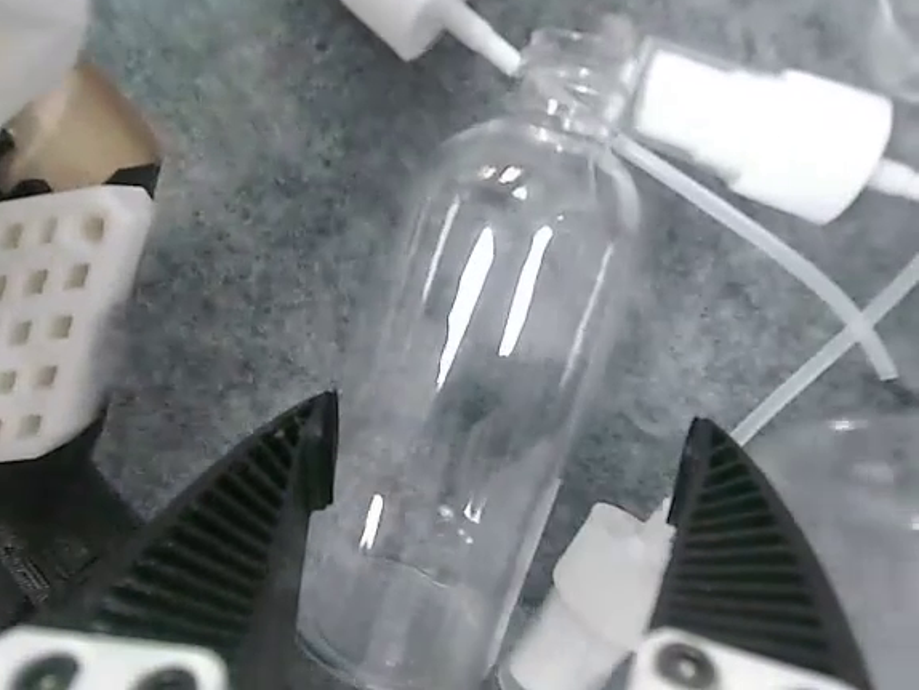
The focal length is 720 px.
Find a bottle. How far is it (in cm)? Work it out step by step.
Pixel: (476, 373)
Endpoints: (362, 316), (587, 399)
Apparent size = √((587 - 362)² + (399 - 316)²) = 240 px
Actual size ≈ 5.0 cm
Depth = focal length × actual size / apparent size = 720 × 5.0 / 240 = 15.0 cm
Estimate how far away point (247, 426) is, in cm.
15.8
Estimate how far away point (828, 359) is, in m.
0.141
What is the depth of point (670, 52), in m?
0.135
